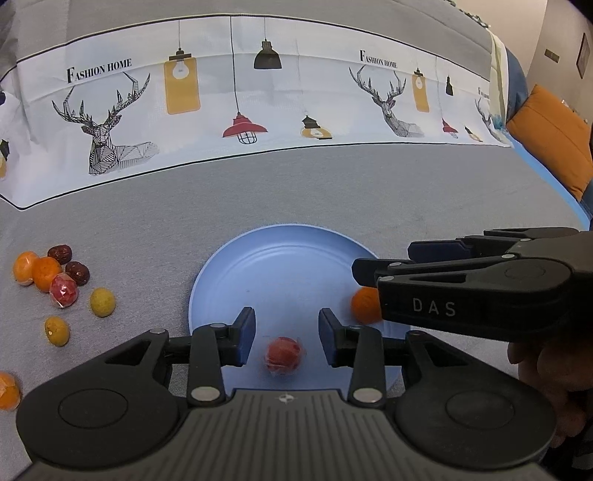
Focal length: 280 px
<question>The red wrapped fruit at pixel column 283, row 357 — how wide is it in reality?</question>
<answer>2.7 cm</answer>
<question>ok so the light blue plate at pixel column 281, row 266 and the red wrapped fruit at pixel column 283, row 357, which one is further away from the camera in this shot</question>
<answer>I'd go with the light blue plate.</answer>
